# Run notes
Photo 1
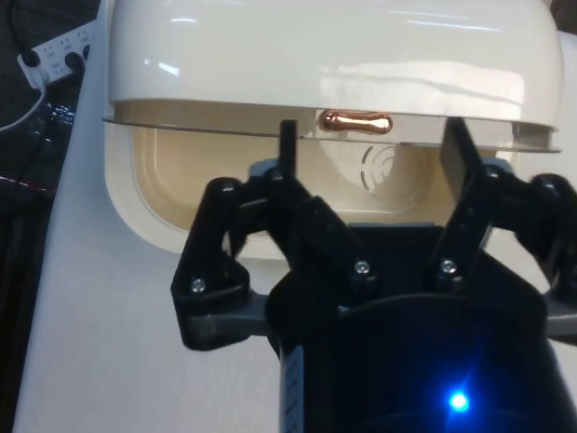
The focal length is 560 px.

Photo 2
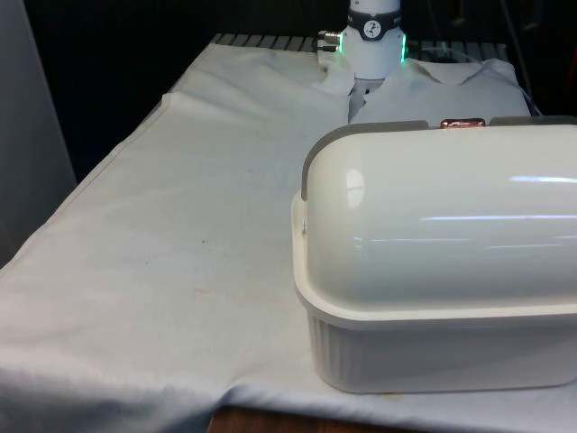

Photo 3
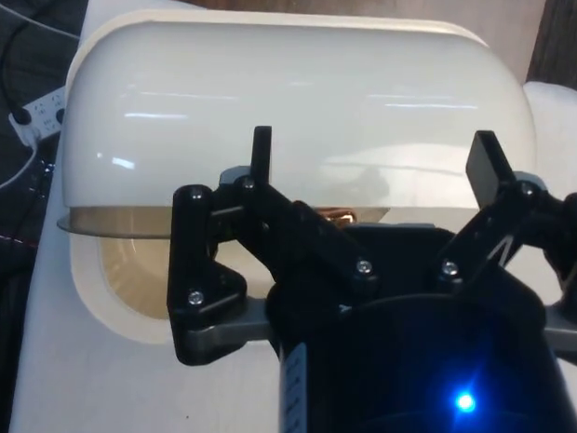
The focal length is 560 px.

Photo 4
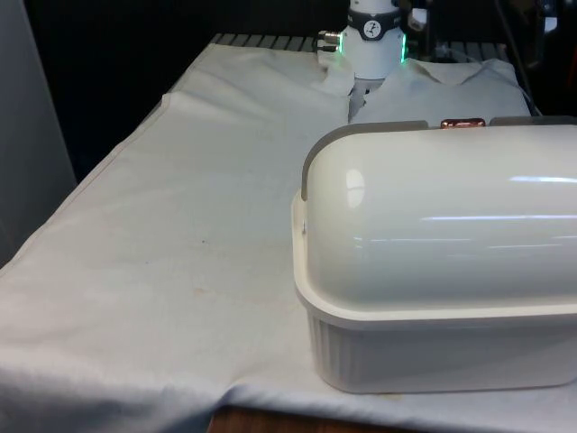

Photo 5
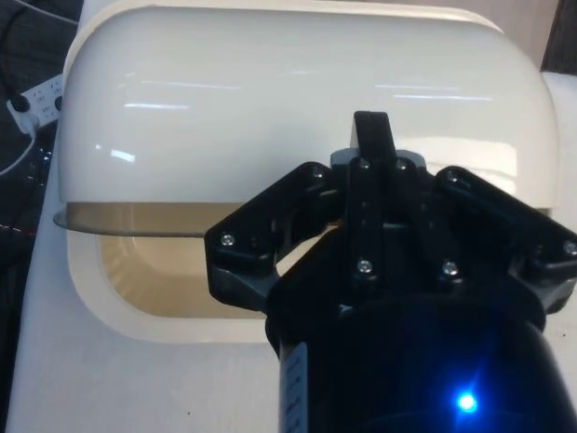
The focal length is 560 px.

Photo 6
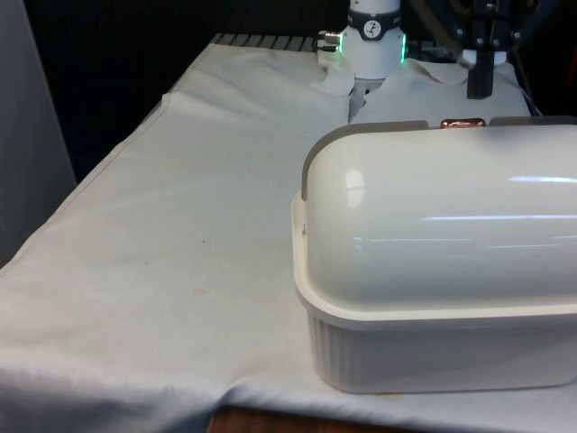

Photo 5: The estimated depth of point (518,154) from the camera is 32.1 centimetres.
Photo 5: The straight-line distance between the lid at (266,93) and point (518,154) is 14.5 centimetres.
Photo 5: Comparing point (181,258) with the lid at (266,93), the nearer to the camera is the lid at (266,93).
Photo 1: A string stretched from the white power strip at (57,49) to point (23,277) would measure 54.6 centimetres.
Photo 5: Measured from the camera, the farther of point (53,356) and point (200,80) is point (53,356).
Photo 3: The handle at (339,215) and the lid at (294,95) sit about 7.4 centimetres from each other.
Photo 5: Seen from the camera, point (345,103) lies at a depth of 31.1 centimetres.
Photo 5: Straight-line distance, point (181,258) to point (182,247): 1.1 centimetres.
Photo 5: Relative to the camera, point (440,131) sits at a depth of 31.5 centimetres.
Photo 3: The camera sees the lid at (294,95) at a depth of 32.8 centimetres.
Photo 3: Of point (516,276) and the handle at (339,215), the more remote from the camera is point (516,276).
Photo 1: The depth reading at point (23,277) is 135.6 centimetres.
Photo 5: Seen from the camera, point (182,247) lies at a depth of 58.6 centimetres.
